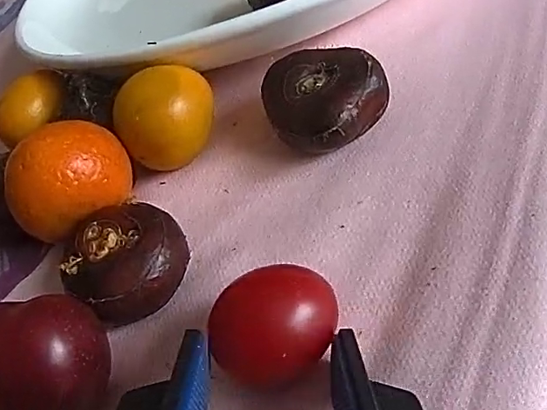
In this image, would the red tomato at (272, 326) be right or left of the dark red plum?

Right

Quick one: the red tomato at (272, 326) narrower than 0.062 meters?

Yes

